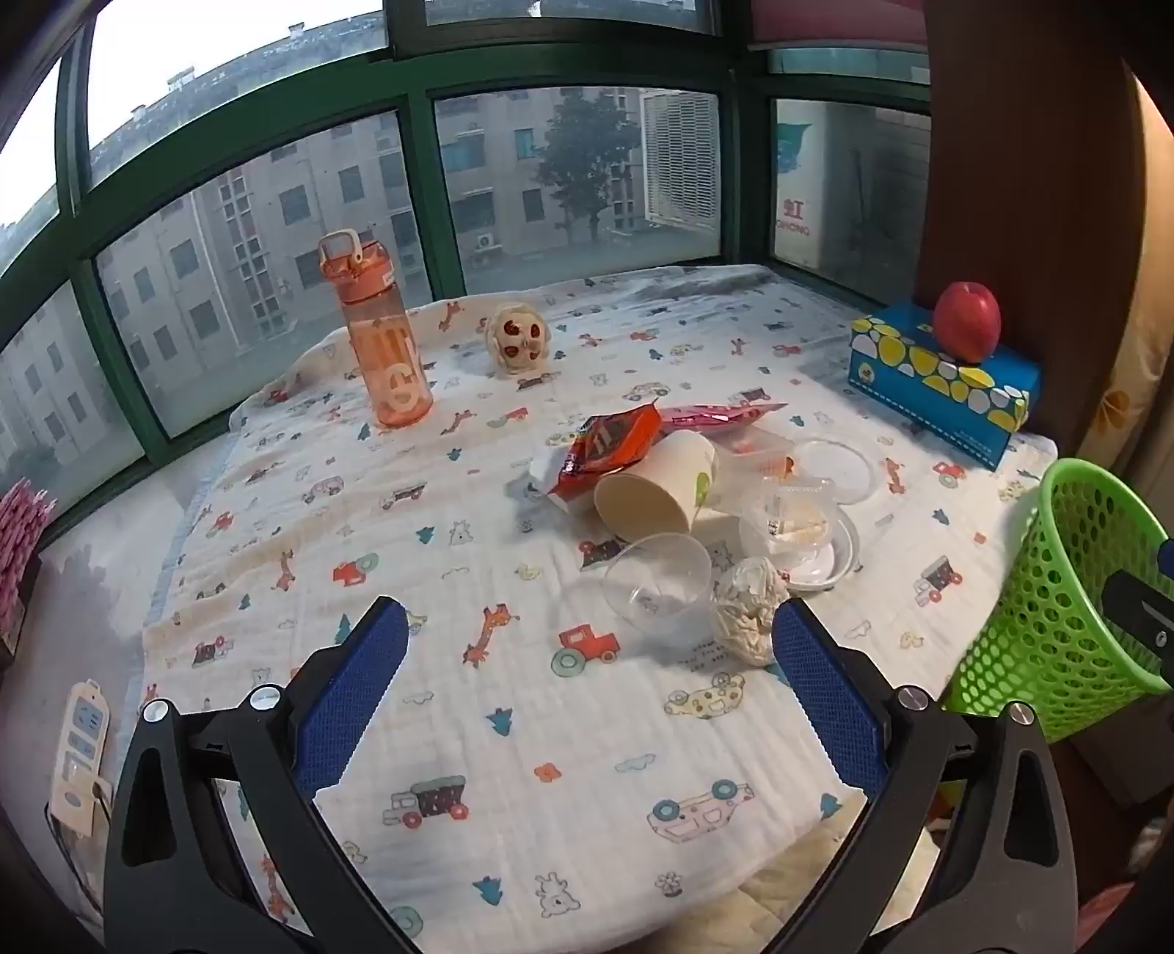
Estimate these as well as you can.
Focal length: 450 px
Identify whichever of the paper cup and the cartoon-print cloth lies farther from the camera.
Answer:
The paper cup
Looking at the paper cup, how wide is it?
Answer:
About 0.060m
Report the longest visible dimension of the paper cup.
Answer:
About 0.094m
